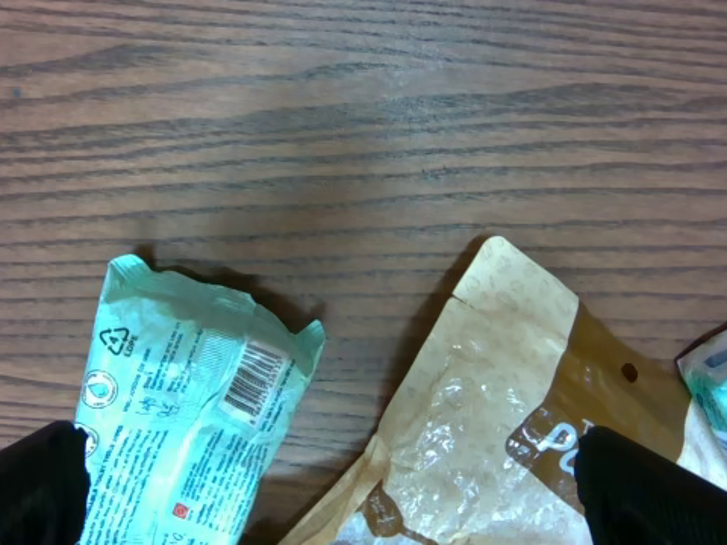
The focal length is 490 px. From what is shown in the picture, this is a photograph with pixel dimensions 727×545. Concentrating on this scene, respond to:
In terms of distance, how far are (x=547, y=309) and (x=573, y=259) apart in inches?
1.02

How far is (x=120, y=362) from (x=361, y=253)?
90 millimetres

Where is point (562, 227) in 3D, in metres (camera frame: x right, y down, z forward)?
(0.073, -0.017, 0.184)

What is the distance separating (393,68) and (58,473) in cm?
14.9

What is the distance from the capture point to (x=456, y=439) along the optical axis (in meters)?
0.171

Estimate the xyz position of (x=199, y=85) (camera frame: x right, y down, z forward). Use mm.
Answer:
(-56, -64, 166)

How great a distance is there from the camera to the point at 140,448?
0.167 m

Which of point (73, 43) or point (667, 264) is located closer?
point (73, 43)

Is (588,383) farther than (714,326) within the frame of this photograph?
No

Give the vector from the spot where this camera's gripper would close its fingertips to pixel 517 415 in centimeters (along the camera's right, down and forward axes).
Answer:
(5.6, 1.4, 7.3)

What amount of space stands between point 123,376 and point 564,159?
6.67 inches

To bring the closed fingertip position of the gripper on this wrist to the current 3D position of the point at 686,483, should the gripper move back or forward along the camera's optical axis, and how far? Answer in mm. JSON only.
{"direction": "back", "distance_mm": 23}

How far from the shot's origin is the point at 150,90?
6.49 inches

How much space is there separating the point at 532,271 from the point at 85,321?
16.7 cm

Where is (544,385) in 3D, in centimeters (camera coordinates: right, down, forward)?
(6.0, 3.8, 16.7)

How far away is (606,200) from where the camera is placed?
0.183 m

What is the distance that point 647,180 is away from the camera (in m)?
0.182

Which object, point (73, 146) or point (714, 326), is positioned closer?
point (73, 146)

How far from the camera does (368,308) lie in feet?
0.614

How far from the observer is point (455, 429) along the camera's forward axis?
0.170 m

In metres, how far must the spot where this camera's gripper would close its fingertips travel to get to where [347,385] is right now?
0.100

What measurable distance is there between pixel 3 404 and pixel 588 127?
24.6 cm

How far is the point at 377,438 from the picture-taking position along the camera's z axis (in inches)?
7.46

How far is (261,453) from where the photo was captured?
175 mm

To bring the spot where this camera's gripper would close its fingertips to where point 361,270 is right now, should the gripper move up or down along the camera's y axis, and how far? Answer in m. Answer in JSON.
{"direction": "up", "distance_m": 0.035}
